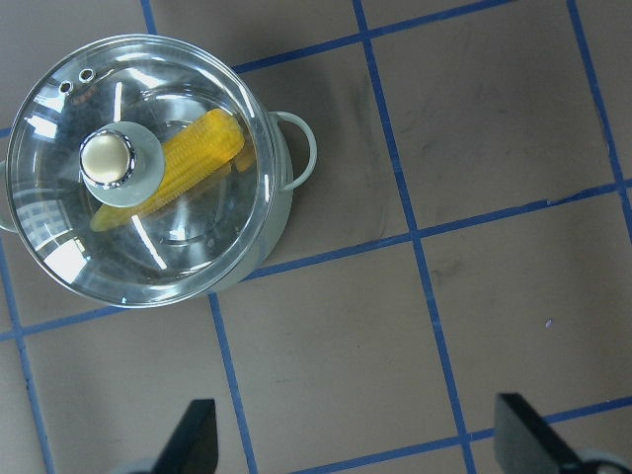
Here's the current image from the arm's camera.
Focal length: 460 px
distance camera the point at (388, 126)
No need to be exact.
52 centimeters from the camera.
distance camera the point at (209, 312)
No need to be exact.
53 centimeters from the camera.
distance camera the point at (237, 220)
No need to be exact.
44 centimeters from the camera.
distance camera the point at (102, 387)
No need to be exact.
53 centimeters from the camera.
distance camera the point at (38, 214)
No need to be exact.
41 centimeters from the camera.
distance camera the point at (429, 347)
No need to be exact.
52 centimeters from the camera.
